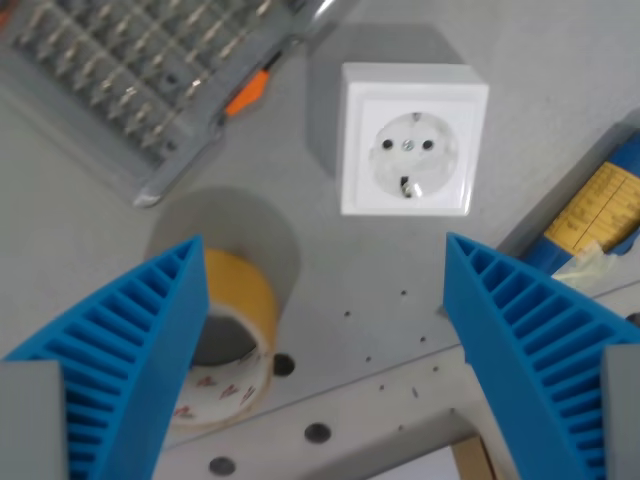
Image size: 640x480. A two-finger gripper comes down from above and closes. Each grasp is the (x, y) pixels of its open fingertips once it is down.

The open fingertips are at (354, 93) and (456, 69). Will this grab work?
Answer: No

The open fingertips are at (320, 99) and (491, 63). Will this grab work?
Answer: Yes

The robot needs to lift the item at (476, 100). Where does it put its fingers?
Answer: [[317, 135], [485, 136]]

